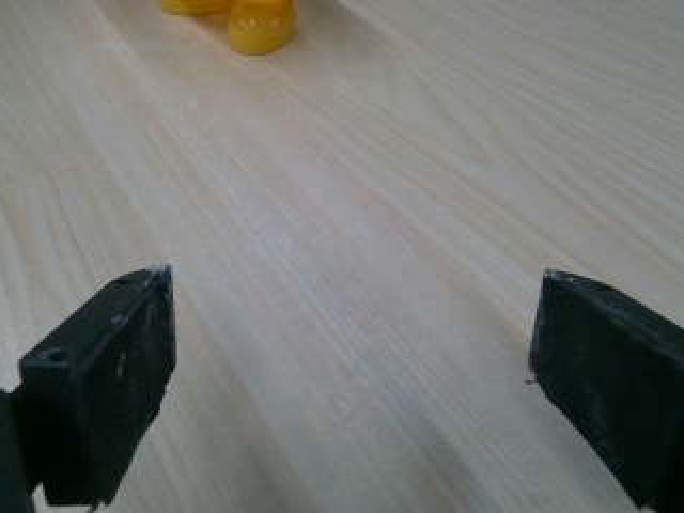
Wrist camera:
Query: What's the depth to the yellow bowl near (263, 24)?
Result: 22.9 centimetres
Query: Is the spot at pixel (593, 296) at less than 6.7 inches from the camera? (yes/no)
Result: yes
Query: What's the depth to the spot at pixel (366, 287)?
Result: 15.2 centimetres
